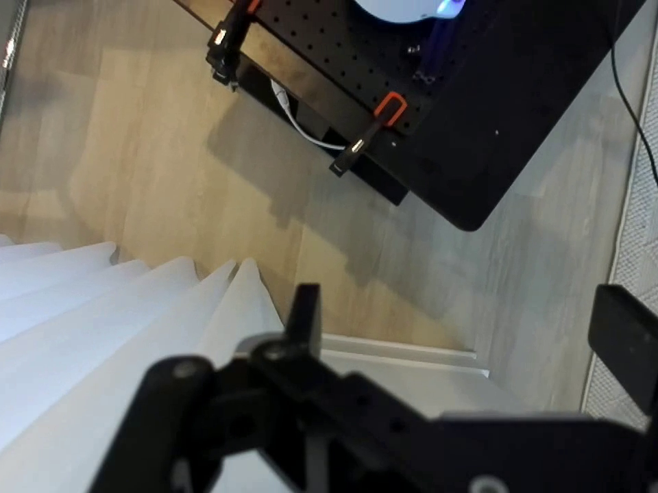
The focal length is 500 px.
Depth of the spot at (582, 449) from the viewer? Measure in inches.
3 inches

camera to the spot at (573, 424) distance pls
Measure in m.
0.09 meters

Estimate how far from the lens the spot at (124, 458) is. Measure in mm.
85 millimeters

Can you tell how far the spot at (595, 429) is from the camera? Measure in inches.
4 inches

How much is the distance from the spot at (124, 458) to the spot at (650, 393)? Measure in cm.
12 centimeters

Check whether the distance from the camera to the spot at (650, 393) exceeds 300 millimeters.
nope

